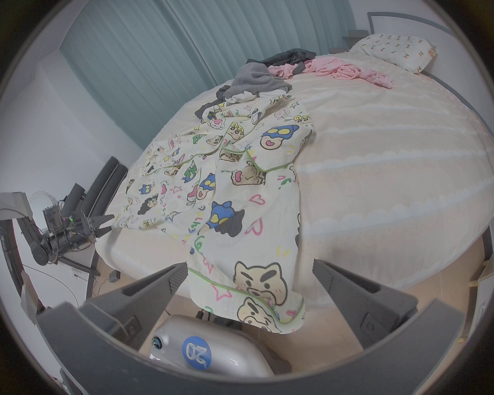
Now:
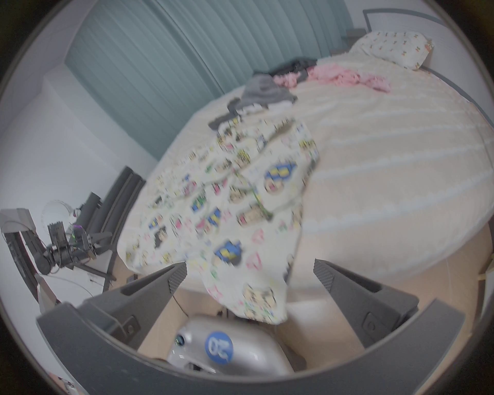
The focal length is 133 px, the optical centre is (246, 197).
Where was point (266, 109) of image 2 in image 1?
[257, 97]
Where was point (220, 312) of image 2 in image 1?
[200, 314]
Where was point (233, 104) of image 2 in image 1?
[222, 92]
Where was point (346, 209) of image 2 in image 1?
[349, 209]
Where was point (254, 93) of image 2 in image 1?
[246, 80]
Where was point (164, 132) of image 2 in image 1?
[153, 123]
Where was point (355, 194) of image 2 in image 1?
[360, 191]
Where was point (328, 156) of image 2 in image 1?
[326, 145]
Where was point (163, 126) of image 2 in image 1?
[152, 116]
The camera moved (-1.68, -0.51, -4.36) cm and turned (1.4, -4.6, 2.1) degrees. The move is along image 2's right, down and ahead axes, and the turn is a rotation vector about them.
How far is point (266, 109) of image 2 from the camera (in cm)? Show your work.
In image 1: (257, 97)
Lens distortion: too large to triangulate
Depth by eye ≈ 42.0 cm
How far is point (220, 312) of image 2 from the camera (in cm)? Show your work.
In image 1: (200, 314)
Lens distortion: too large to triangulate
Depth by eye ≈ 43.9 cm
